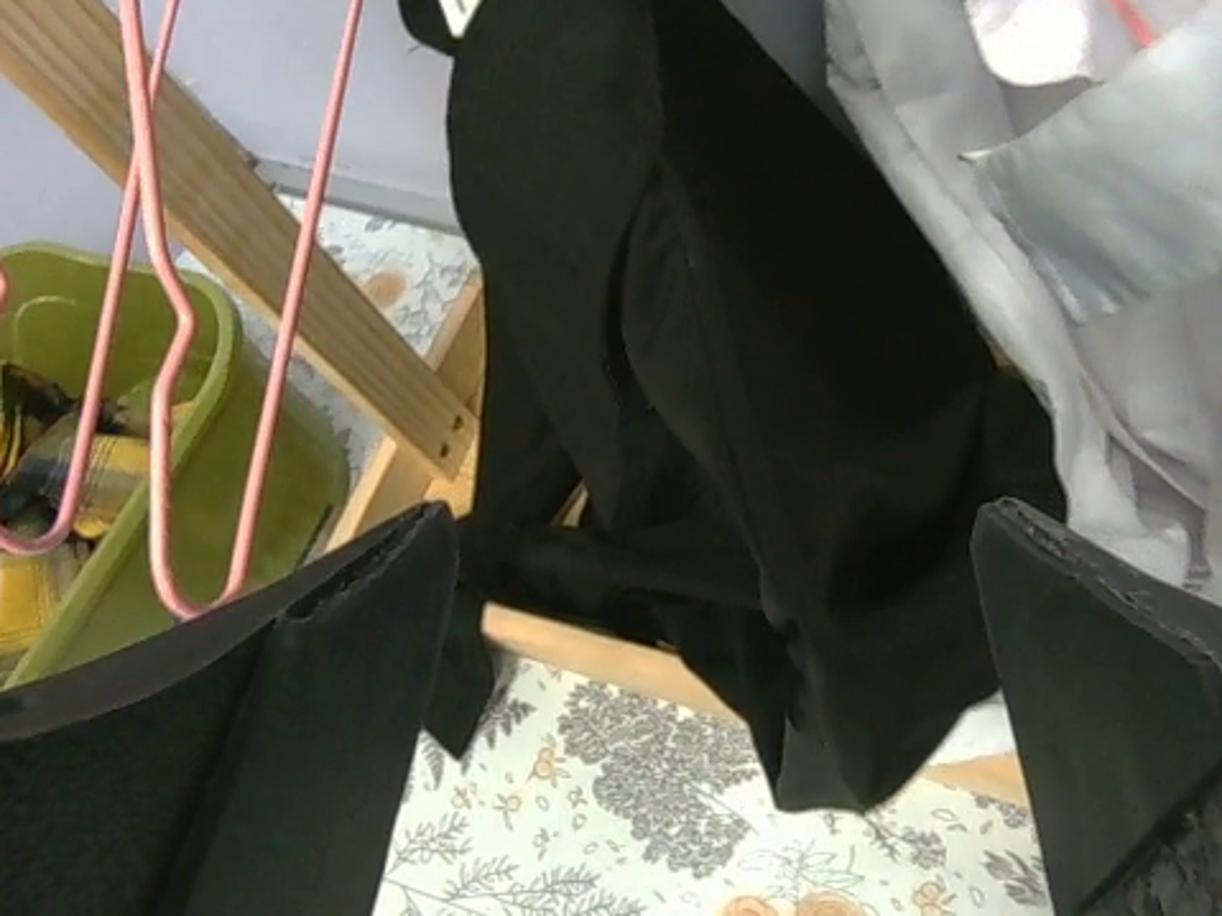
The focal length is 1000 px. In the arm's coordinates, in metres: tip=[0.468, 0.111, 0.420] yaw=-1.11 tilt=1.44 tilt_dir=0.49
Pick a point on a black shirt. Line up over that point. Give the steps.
Black shirt: at (713, 350)
Going straight down, the gripper lands at: (925, 862)
Error right in the image ≈ -0.005 m
Error up in the image ≈ 0.042 m
Image right, in the arm's axes = (cos(yaw), sin(yaw)) = (cos(-1.11), sin(-1.11)) = (0.445, -0.896)
Image up, in the arm's axes = (-sin(yaw), cos(yaw)) = (0.896, 0.445)
Move = error right · image right + error up · image up = -0.005 · (0.445, -0.896) + 0.042 · (0.896, 0.445) = (0.035, 0.023) m
Goal = tip + move = (0.468, 0.111) + (0.035, 0.023) = (0.503, 0.134) m
Length of the move = √(0.035² + 0.023²) = 0.042 m
Already lined up (within 0.02 m)? 0.042 ≥ 0.02, so no
